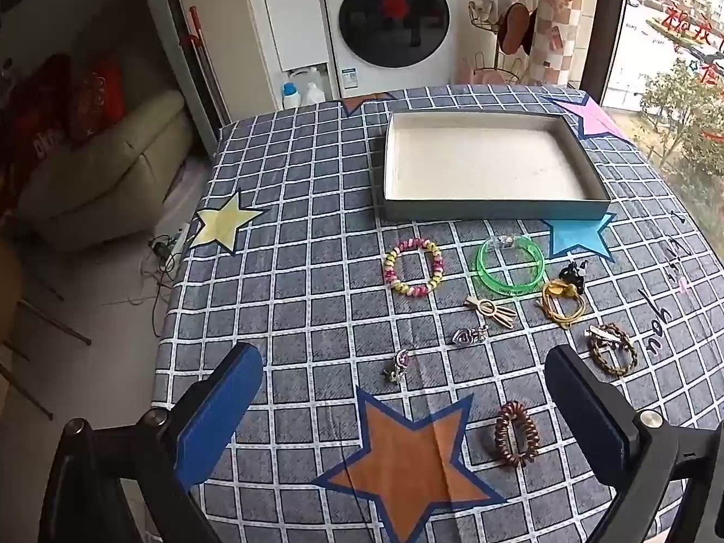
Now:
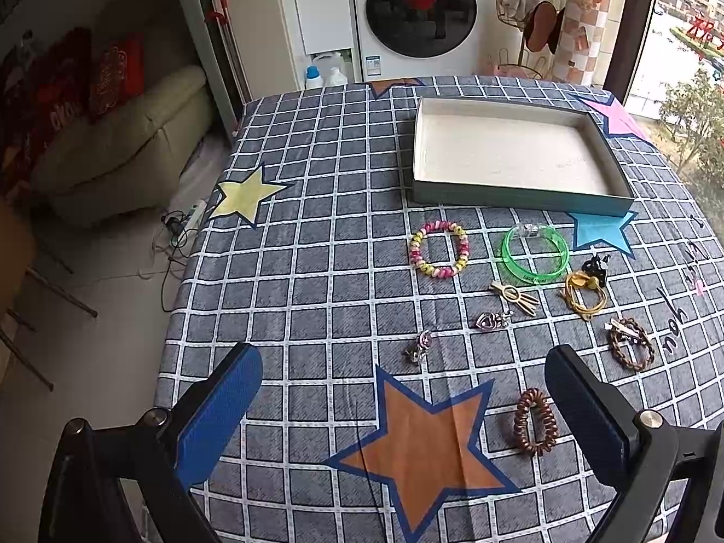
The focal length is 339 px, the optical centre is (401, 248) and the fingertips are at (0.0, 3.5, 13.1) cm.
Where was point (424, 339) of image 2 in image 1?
[401, 358]
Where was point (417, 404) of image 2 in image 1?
[398, 422]
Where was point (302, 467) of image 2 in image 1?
[292, 487]
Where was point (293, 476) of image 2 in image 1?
[284, 496]
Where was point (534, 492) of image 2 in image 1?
[520, 502]
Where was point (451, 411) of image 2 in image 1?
[432, 428]
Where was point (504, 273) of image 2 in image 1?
[479, 287]
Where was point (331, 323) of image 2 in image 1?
[311, 347]
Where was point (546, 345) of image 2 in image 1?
[526, 355]
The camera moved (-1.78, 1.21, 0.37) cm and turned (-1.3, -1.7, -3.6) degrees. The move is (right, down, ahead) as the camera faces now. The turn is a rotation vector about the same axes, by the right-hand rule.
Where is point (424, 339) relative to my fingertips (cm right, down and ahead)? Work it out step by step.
In image 1: (401, 358)
Lens distortion: small
Without the rotation = (401, 358) rotated by (1.3, 1.7, 3.6) degrees = (404, 350)
Disparity in x = 404 - 424 = -20 px
Pixels from centre = 404 - 401 = 3 px
Depth = (focal length * move right - pixels from centre * move ahead) / disparity = (339 * (-1.78) - 3 * 0.37) / (-20) = (-603.42 - 1.11) / (-20) = -604.53 / (-20) = 30.2 cm
Right of the camera ~ 2.1 cm
Down from the camera ~ 8.3 cm
From the fingertips = (right, down, depth) - fingertips = (2.1, 8.3, 30.2) - (0.0, 3.5, 13.1) = (2.1, 4.8, 17.1) cm
Would closing now pinch that exact spot? no
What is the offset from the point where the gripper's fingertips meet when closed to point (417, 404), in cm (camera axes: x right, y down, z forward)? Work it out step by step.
In image 1: (398, 422)
Lens distortion: too large to triangulate
Depth by eye ~ 26.9 cm
Right of the camera ~ 1.3 cm
Down from the camera ~ 13.4 cm
From the fingertips = (right, down, depth) - fingertips = (1.3, 13.4, 26.9) - (0.0, 3.5, 13.1) = (1.3, 9.9, 13.8) cm
Would closing now pinch that exact spot? no
